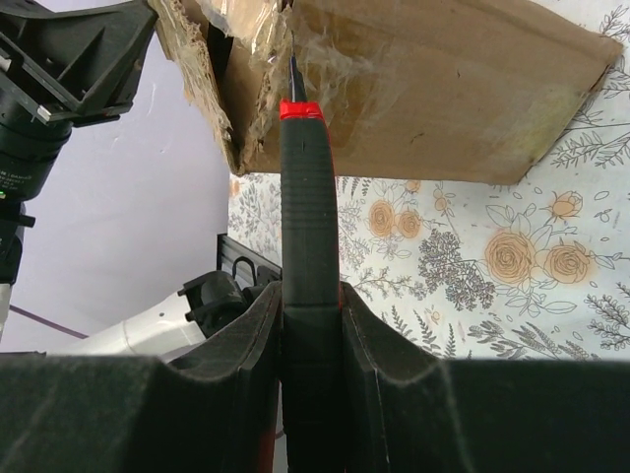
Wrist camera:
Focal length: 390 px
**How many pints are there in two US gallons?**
There are 16 pints in two US gallons.

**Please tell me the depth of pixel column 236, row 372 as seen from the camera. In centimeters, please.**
6.5cm

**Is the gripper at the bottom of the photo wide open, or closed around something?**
Closed around something

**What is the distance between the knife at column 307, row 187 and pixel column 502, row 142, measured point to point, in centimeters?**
17.7cm

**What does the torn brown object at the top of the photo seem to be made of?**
It seems to be made of cardboard.

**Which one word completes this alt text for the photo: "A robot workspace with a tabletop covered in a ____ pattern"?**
Floral

